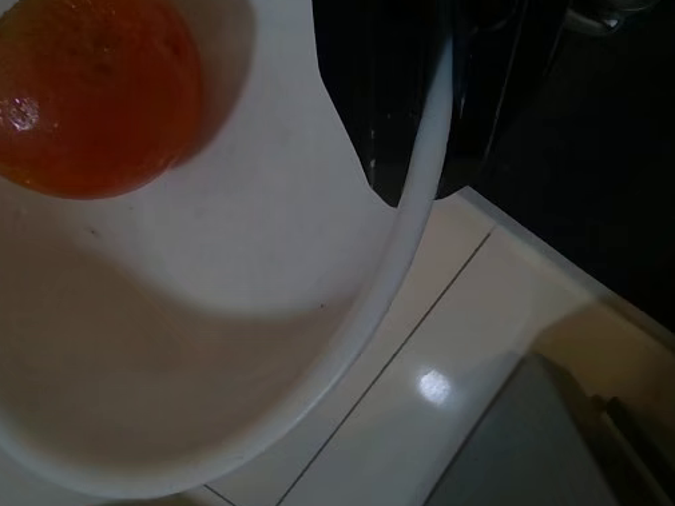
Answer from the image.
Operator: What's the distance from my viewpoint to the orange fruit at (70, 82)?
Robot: 119 mm
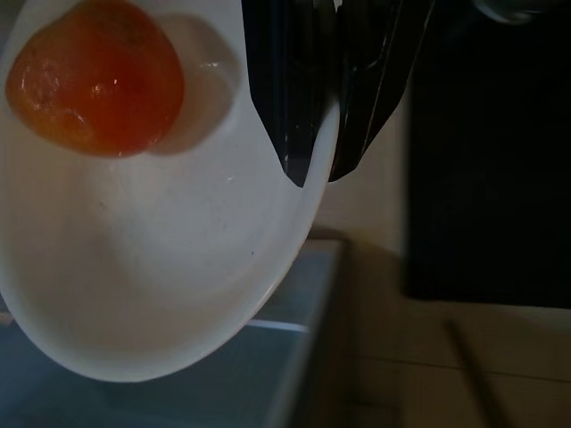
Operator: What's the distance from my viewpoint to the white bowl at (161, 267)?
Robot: 138 mm
